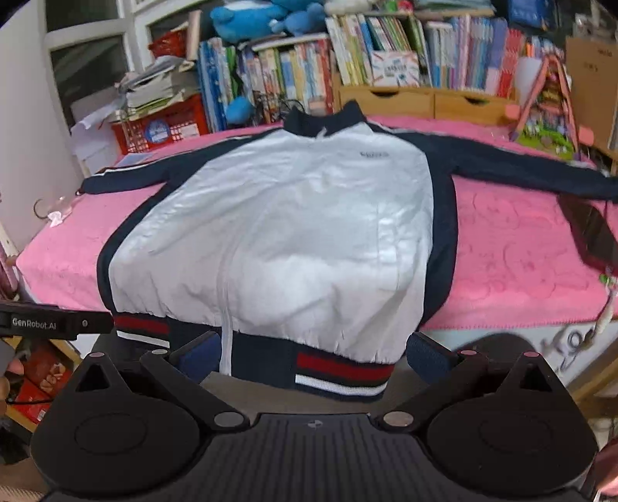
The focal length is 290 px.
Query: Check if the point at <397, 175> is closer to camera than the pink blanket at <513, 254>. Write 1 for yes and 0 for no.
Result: 0
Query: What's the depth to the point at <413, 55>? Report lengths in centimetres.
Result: 50.9 centimetres.
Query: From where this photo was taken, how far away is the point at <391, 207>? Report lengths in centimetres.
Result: 29.1 centimetres.
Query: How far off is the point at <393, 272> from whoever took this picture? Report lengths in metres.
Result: 0.226 metres.
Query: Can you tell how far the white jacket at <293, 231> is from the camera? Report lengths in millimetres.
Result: 277 millimetres.
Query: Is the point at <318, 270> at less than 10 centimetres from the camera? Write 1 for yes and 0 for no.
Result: 0
